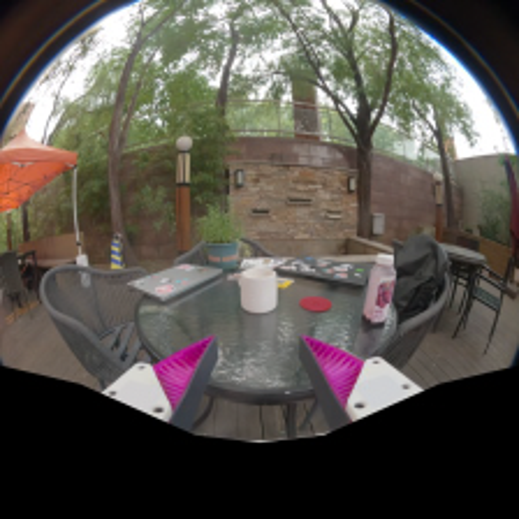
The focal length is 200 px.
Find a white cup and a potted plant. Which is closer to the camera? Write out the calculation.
White cup: pixel (258, 288), depth ≈ 48.1 cm
Potted plant: pixel (221, 230), depth ≈ 82.0 cm
Compare the depths: 48.1 < 82.0
Answer: white cup
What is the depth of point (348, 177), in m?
3.374
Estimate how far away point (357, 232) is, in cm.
365.9
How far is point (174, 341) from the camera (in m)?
0.357
